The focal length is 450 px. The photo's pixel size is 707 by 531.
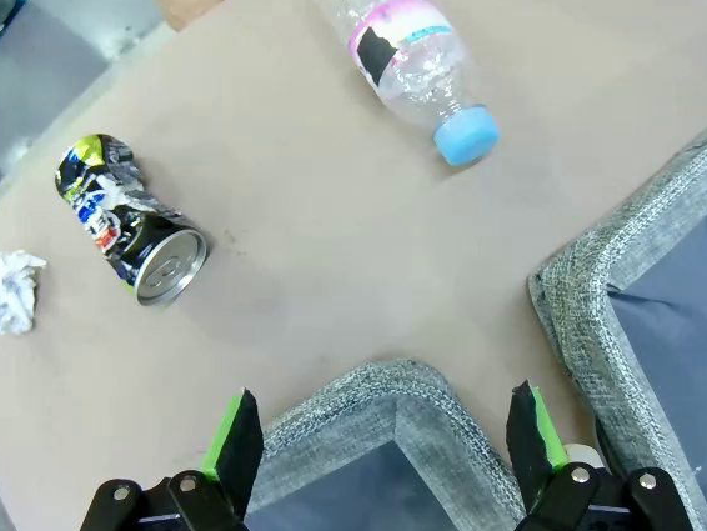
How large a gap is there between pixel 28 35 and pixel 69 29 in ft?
1.036

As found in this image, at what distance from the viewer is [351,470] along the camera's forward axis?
22.4 cm

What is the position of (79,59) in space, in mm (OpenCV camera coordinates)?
(-1030, -786, 1366)

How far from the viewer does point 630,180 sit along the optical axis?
0.227 metres

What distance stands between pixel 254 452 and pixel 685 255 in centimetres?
24.2

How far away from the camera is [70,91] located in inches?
53.29

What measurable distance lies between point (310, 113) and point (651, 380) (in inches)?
9.82

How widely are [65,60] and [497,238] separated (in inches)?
72.03

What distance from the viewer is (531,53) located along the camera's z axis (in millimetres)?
248

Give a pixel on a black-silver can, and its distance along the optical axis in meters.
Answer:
(126,220), 0.225 meters

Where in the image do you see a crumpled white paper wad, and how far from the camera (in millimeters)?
[4, 291], 262 millimeters

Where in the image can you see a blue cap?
(466,136)

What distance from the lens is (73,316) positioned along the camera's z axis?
10.85 inches

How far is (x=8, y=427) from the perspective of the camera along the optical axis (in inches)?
10.87

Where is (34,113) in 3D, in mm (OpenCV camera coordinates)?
(-1233, -603, 1378)

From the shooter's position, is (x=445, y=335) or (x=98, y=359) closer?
(x=445, y=335)

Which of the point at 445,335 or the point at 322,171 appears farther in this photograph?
the point at 322,171

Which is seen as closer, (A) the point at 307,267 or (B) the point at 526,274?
(B) the point at 526,274

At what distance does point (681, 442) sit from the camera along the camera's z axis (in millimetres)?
193

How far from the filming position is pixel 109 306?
271 millimetres
